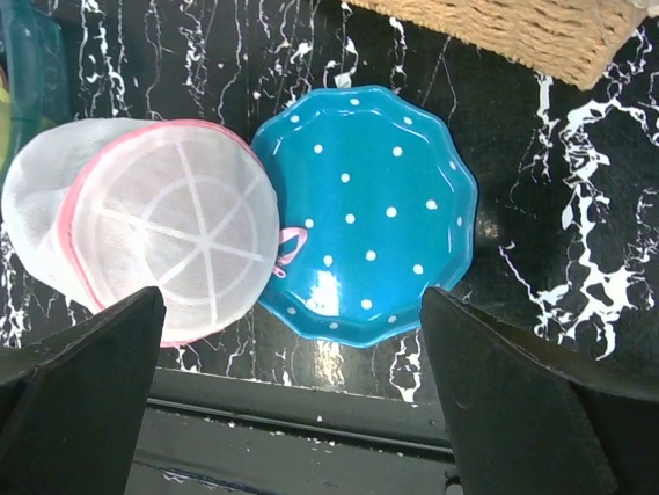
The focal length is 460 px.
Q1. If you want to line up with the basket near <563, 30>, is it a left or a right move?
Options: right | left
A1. right

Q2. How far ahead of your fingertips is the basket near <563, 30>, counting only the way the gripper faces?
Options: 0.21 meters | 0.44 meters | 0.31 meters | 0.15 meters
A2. 0.15 meters

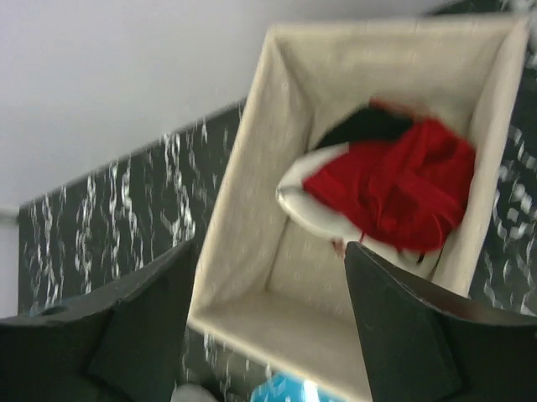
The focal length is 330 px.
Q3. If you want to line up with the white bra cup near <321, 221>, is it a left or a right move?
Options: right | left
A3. right

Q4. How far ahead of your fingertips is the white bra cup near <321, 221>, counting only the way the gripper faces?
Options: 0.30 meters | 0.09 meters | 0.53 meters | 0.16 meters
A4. 0.16 meters

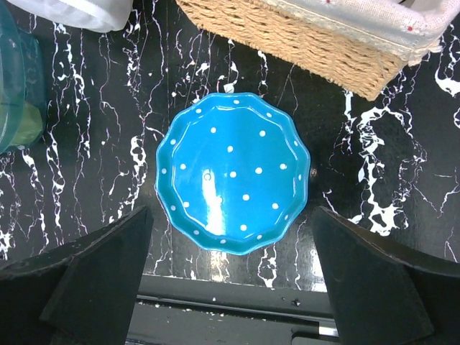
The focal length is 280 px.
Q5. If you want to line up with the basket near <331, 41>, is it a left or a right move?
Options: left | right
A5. right

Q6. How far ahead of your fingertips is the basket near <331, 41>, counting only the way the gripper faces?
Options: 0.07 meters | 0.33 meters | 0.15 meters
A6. 0.15 meters

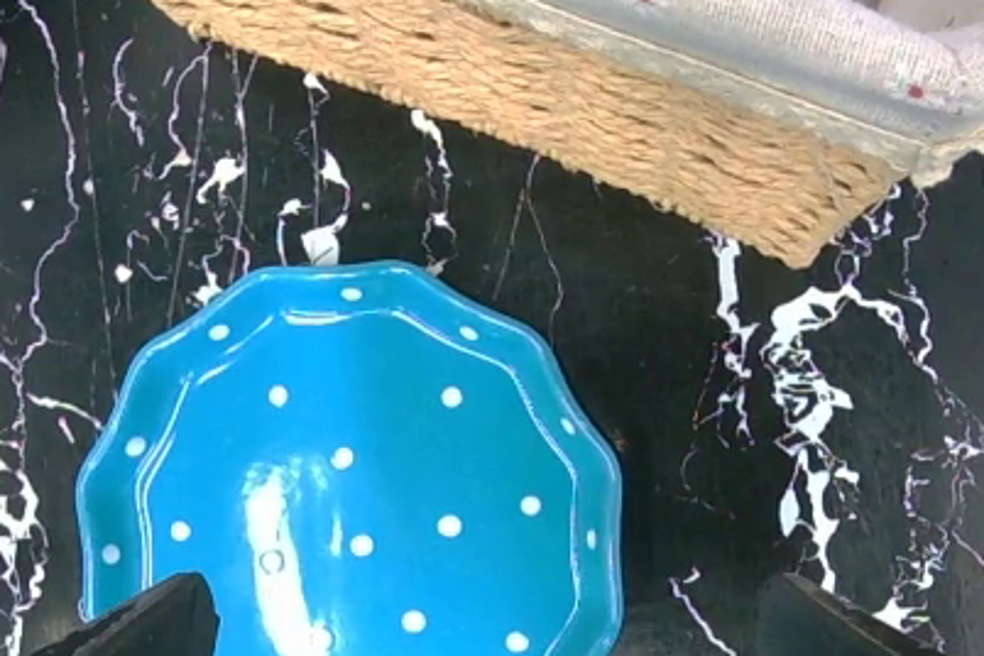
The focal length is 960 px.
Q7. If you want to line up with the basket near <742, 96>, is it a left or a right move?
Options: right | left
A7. right

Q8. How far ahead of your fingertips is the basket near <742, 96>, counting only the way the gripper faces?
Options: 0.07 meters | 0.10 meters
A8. 0.10 meters

